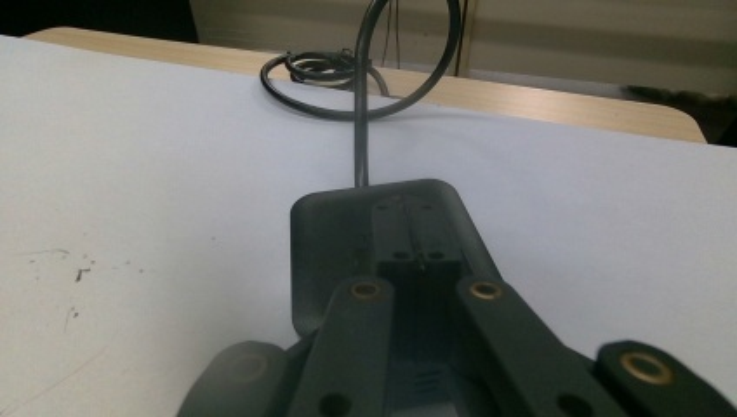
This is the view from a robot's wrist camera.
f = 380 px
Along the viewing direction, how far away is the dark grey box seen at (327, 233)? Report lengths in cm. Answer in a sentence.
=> The estimated depth of the dark grey box seen at (327, 233) from the camera is 10.6 centimeters.
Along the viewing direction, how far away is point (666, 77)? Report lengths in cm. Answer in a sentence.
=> Point (666, 77) is at a depth of 118.1 centimeters.
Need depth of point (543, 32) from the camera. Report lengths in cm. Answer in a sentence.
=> The estimated depth of point (543, 32) from the camera is 120.2 centimeters.
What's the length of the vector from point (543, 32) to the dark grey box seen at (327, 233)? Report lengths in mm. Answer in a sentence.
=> The dark grey box seen at (327, 233) lies at a distance from point (543, 32) of about 1361 millimeters.
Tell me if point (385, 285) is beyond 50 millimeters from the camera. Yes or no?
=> Yes
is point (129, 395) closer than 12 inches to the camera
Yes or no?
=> Yes
